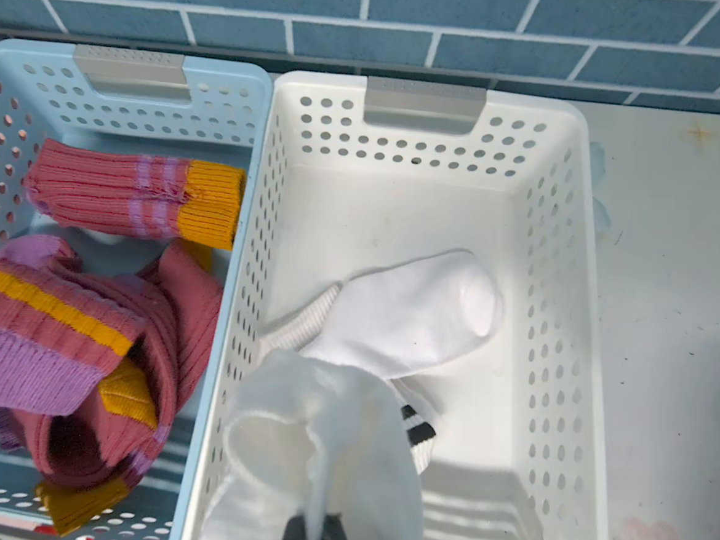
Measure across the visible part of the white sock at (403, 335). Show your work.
Real size ≈ 7.7 cm
Edge pixels: (385, 270), (414, 373)
Apparent size = √((414 − 385)² + (373 − 270)²) = 107 px
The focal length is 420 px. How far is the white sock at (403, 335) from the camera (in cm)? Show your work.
Distance from the camera = focal length × real size ÷ apparent size = 420 × 7.7 ÷ 107 = 30.2 cm
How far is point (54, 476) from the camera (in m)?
0.249
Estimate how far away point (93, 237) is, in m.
0.348
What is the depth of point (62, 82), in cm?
31.7
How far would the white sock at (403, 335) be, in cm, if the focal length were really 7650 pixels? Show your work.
Distance from the camera = focal length × real size ÷ apparent size = 7650 × 7.7 ÷ 107 = 550.5 cm
